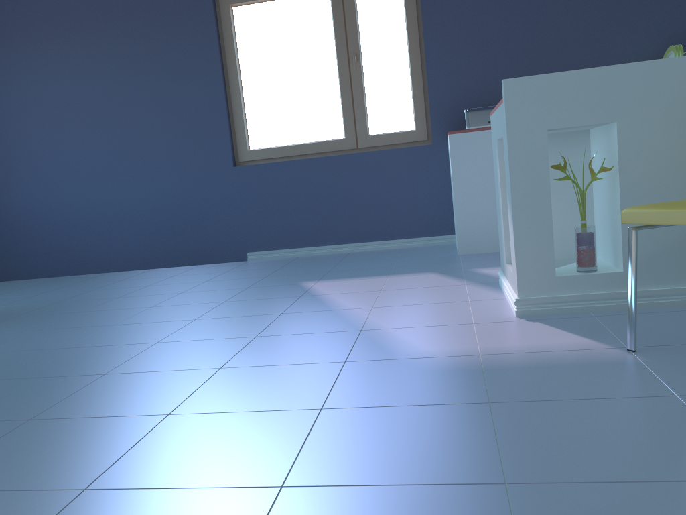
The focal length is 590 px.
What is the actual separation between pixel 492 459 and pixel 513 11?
3615 mm

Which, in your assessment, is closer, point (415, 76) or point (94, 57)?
point (415, 76)

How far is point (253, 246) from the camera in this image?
14.7 ft

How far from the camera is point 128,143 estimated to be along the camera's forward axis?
14.9 feet

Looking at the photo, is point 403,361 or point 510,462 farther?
point 403,361

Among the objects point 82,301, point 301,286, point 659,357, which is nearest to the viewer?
point 659,357

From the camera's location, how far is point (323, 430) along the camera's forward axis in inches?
50.4

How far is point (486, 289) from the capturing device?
101 inches

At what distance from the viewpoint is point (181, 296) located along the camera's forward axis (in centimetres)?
323

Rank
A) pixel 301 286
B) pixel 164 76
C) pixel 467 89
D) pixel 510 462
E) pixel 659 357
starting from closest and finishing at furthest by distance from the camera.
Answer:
pixel 510 462, pixel 659 357, pixel 301 286, pixel 467 89, pixel 164 76

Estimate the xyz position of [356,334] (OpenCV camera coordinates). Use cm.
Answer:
(5, 27, 204)

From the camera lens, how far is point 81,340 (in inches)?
94.2

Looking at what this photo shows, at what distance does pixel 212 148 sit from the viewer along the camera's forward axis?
4.43 metres

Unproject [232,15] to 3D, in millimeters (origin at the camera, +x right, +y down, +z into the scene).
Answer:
(-806, -1757, 4321)

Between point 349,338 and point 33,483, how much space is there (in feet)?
3.45

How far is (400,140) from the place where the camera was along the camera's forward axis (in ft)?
13.9

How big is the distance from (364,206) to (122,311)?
6.41 feet

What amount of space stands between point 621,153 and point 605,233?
0.35 metres

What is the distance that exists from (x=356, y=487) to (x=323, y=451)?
162mm

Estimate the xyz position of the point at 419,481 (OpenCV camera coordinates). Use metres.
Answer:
(0.13, 0.39, 1.03)

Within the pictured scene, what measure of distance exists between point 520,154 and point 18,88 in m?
4.20

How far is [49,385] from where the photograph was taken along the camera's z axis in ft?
5.97

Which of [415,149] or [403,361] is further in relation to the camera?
[415,149]
